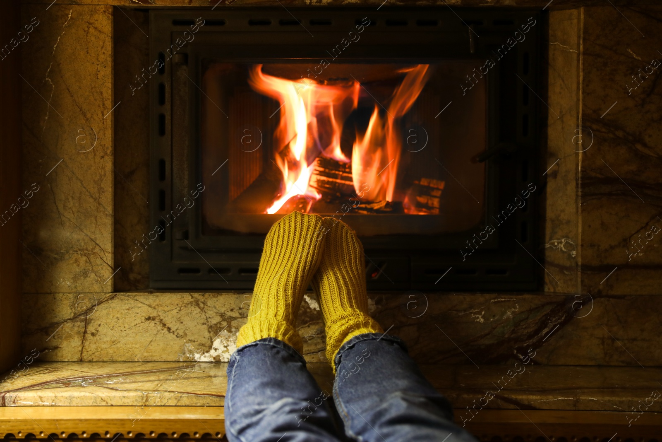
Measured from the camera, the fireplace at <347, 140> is 1.074 m away.
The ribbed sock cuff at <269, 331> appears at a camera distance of 0.848 m.
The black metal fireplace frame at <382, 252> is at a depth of 1.065 m.
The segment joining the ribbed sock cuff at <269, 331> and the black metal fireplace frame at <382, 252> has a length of 0.304 m.
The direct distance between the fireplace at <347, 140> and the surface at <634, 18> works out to 0.537 m.
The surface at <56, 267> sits 1.020 m from the camera.
